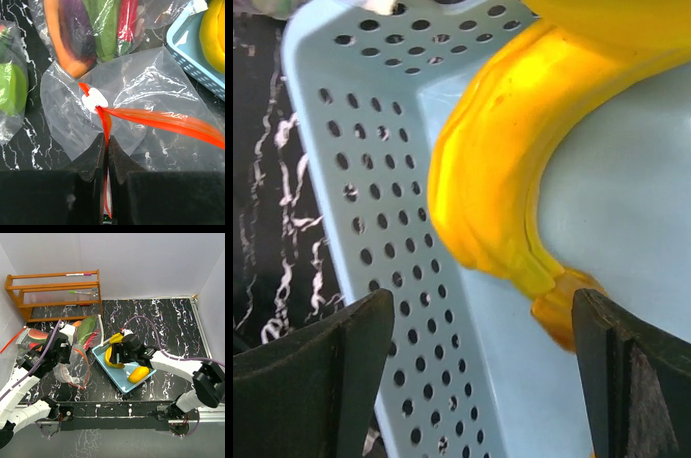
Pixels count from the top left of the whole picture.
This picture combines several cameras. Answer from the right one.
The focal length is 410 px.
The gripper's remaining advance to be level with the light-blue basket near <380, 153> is 8cm.
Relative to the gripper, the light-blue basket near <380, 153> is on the left.
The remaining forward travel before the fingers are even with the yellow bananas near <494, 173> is 4cm.
